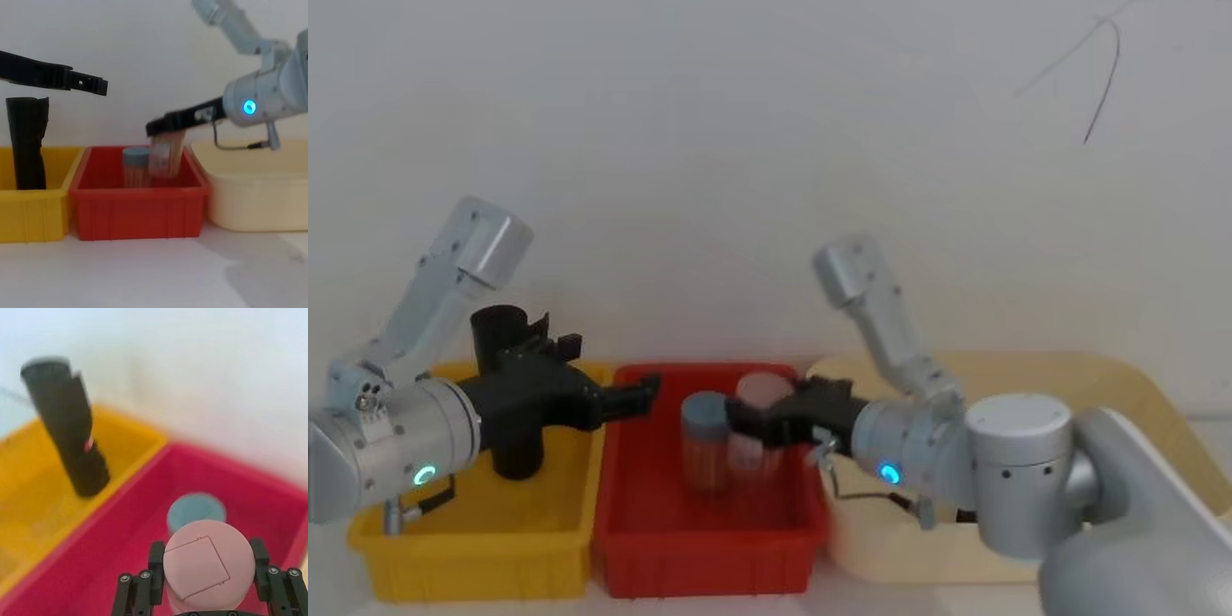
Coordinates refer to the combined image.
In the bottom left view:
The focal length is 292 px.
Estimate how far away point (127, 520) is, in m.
0.308
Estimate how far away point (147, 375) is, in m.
0.367
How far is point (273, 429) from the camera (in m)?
0.303
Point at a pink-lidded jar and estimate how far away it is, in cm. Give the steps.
Pixel: (208, 563)
Edges: (163, 567), (254, 562)
Span in pixels = sqrt((254 - 163)**2 + (567 - 562)**2) = 91 px
Actual span ~ 4.7 cm
Distance from the camera = focal length * actual span / span in pixels = 292 * 4.7 / 91 = 15.1 cm
